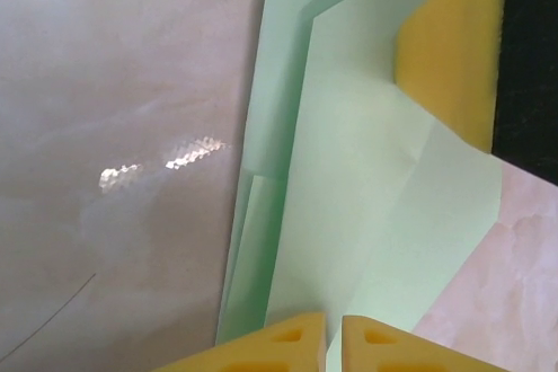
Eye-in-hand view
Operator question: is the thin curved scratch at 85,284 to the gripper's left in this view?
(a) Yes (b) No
a
